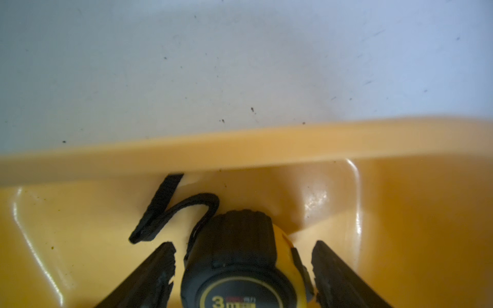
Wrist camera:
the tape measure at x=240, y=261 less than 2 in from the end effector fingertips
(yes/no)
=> Yes
